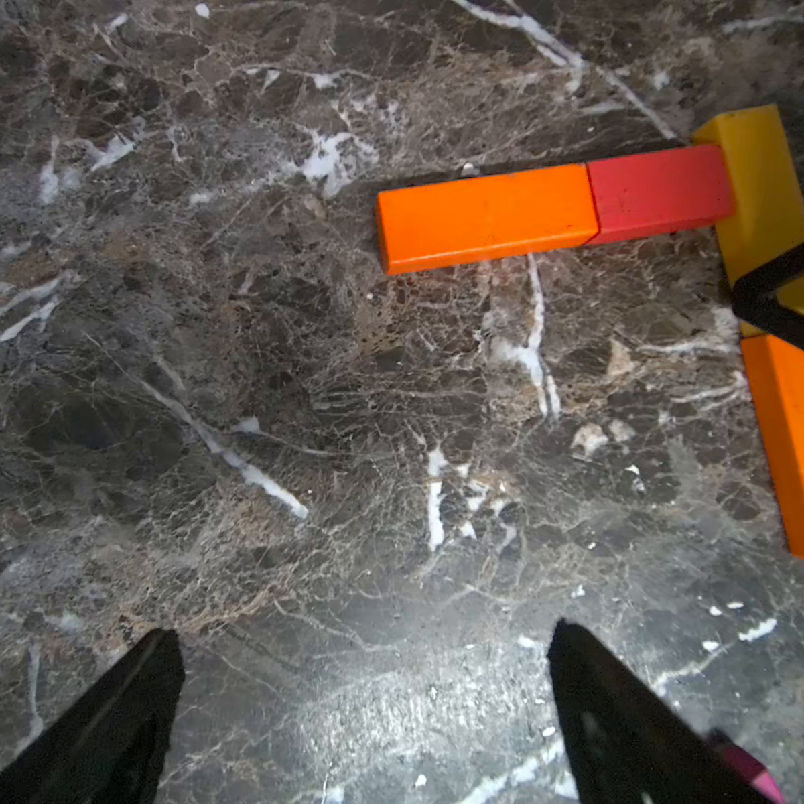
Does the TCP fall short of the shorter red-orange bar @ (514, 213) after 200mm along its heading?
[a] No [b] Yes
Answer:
[a]
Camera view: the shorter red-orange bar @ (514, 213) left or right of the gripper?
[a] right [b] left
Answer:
[a]
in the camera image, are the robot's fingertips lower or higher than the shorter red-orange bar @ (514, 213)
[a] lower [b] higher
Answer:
[a]
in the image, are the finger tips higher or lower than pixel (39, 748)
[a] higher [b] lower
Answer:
[a]
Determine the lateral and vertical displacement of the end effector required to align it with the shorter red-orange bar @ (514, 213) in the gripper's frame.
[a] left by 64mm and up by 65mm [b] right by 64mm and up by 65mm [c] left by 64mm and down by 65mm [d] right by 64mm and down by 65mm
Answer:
[b]
